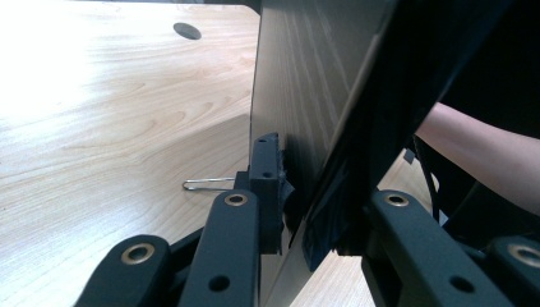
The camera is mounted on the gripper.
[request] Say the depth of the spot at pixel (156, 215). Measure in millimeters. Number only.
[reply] 261
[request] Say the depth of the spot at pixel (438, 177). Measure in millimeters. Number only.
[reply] 552
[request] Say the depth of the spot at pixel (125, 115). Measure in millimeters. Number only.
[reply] 315
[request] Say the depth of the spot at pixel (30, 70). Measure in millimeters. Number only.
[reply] 295
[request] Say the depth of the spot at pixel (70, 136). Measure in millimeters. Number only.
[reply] 271
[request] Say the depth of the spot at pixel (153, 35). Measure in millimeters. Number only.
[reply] 432
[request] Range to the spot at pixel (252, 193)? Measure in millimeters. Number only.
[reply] 78
